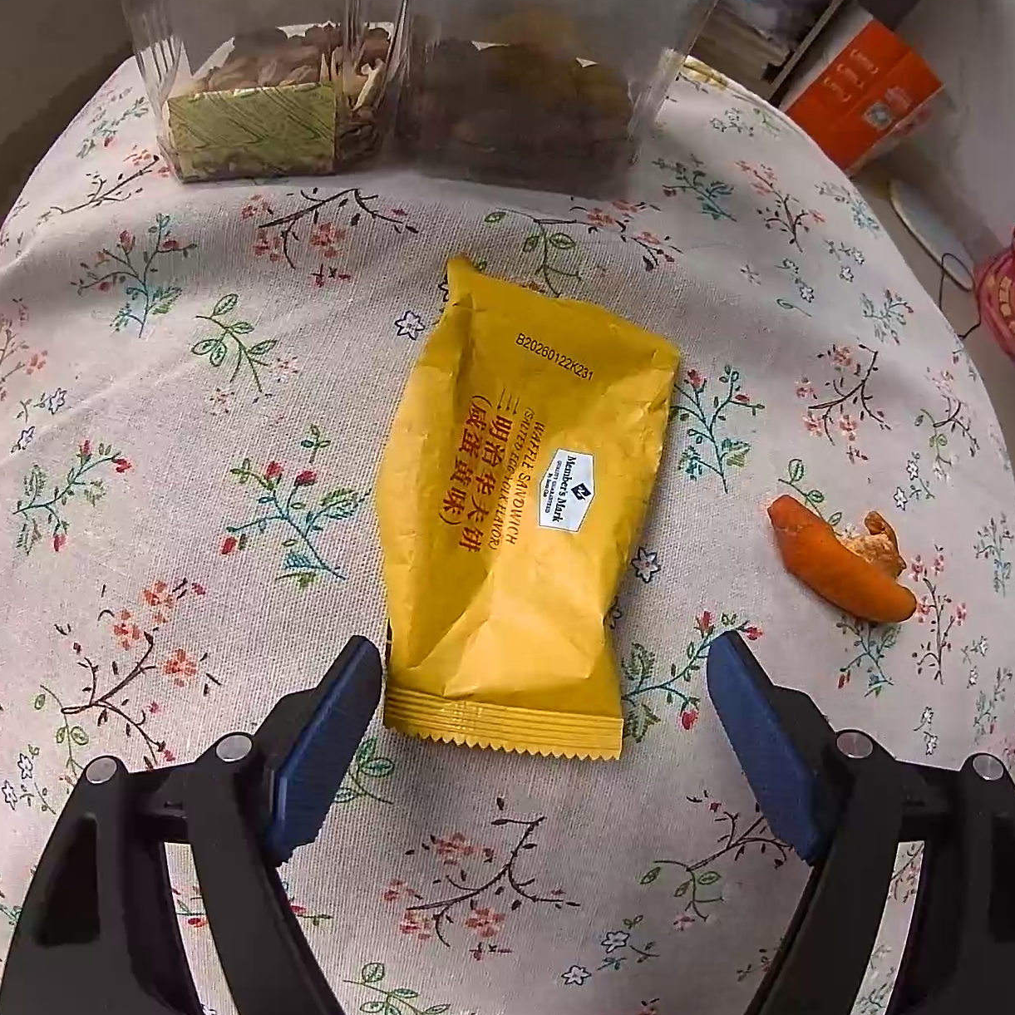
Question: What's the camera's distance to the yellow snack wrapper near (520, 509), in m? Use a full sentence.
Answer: From where the picture was taken, the yellow snack wrapper near (520, 509) is about 0.128 m away.

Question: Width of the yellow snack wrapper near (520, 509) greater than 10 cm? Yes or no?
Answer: No.

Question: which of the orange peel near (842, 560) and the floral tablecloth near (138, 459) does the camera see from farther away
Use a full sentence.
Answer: Of the orange peel near (842, 560) and the floral tablecloth near (138, 459), the one farther from the camera is the orange peel.

